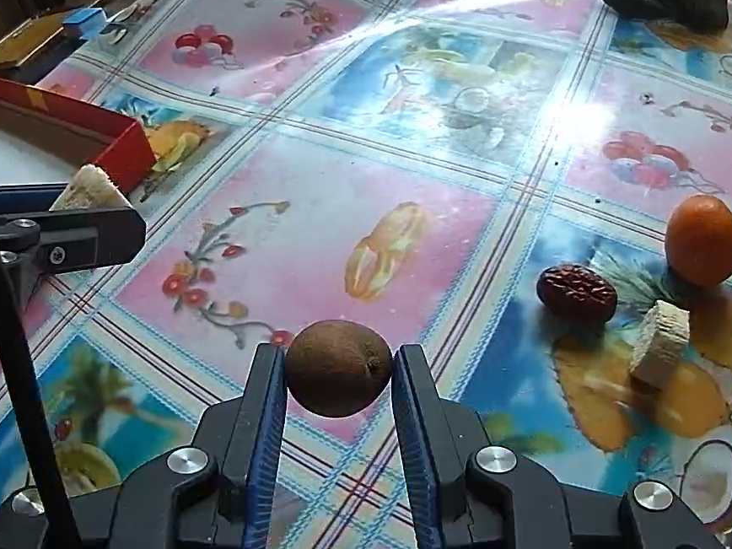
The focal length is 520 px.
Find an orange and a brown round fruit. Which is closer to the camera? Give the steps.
Orange: pixel (702, 242), depth ≈ 15.9 cm
Brown round fruit: pixel (336, 368), depth ≈ 11.2 cm
Comparison: 11.2 < 15.9
Closer: brown round fruit
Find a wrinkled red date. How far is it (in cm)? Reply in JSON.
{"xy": [576, 295], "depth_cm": 17.0}
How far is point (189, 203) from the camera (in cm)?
25.4
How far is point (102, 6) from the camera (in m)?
1.445
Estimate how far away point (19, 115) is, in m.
0.340
